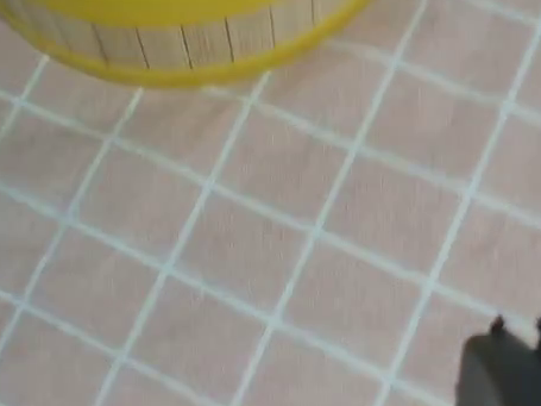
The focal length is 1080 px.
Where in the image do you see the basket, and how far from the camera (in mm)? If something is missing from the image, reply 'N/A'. (x=228, y=37), 447 mm
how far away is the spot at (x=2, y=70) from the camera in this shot From where the picture was taken, the spot at (x=2, y=70) is about 493 mm away.
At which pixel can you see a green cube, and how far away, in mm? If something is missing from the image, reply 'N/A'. N/A
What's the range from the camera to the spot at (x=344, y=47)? From the lens, the spot at (x=344, y=47) is about 487 mm away.
